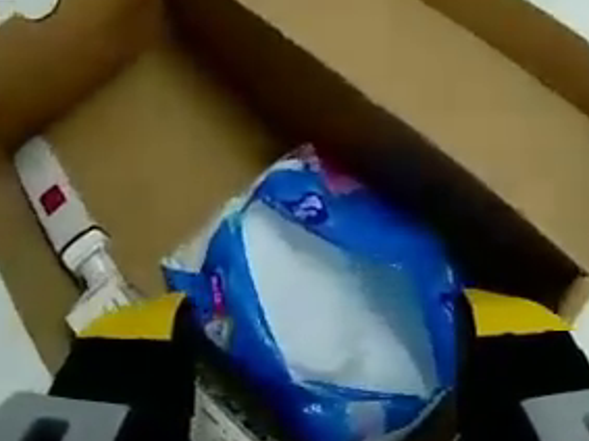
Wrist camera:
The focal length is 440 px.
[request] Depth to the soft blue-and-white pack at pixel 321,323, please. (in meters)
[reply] ~0.160 m
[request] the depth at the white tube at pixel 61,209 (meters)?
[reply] ~0.215 m
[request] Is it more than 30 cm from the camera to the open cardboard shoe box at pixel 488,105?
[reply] no
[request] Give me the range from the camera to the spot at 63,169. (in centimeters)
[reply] ~25.4 cm
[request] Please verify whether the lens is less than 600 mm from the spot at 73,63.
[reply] yes
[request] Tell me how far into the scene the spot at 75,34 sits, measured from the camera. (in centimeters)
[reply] ~23.1 cm
